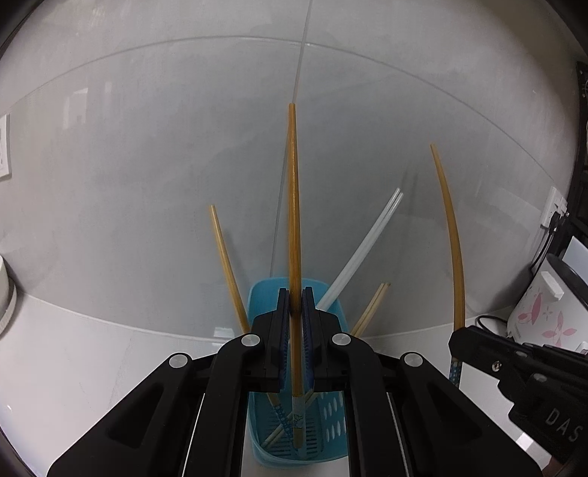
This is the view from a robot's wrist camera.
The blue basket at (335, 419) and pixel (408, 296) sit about 178 mm from each other.
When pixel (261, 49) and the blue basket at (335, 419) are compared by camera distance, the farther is the blue basket at (335, 419).
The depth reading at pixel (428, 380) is 53 mm.
